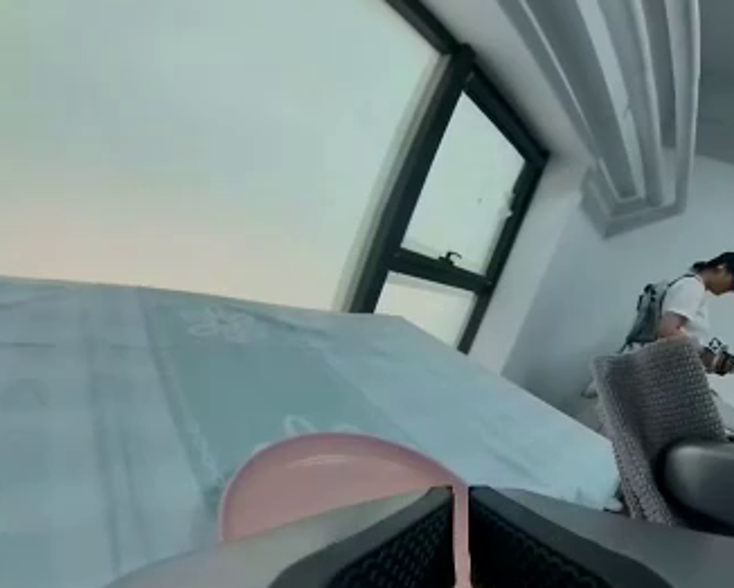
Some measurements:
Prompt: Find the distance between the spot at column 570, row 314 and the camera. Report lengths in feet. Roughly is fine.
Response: About 8 feet

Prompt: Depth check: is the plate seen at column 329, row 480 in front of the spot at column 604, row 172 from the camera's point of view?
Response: Yep

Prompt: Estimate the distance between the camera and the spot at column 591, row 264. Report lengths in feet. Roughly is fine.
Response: About 7 feet

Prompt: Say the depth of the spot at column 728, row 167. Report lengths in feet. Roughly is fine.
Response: About 5 feet

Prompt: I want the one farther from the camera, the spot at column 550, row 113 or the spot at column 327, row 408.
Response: The spot at column 550, row 113

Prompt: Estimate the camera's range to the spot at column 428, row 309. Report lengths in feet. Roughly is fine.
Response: About 6 feet

